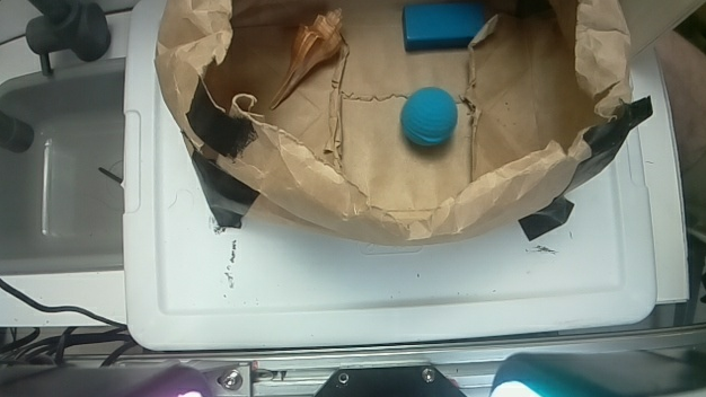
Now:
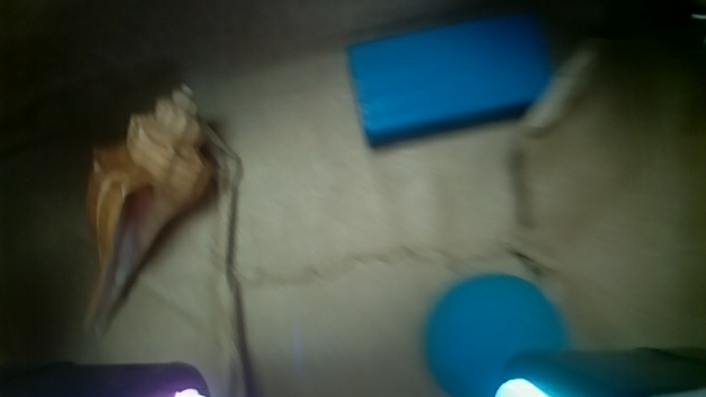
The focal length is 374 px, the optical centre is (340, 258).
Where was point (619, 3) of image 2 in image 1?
[521, 5]
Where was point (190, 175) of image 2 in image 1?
[336, 41]
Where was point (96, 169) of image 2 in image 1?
[305, 27]
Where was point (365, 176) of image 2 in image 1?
[403, 61]
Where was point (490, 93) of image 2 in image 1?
[458, 33]
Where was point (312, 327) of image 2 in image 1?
[371, 120]
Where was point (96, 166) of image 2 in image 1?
[305, 26]
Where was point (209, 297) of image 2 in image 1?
[327, 100]
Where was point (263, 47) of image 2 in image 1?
[367, 3]
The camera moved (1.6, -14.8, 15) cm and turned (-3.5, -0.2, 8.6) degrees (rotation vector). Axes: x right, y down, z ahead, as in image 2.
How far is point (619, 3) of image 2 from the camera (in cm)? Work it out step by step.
Same point in image 1: (521, 5)
Lens distortion: too large to triangulate
Depth ≈ 11.2 cm
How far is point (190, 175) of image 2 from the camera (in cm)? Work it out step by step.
Same point in image 1: (336, 41)
Lens distortion: small
With the camera's turn undone = (336, 41) rotated by (3.5, 0.2, -8.6) degrees = (302, 13)
Disparity in y = 13 − 175 = -162 px
Pixels from centre = 13 − 258 = -245 px
Depth = (focal length × move down − pixels from centre × move ahead) ÷ disparity = (374 × (-14.8) − (-245) × 15) ÷ (-162) = (-5535.2 − (-3675)) ÷ (-162) = -1860.2 ÷ (-162) = 11.5 cm
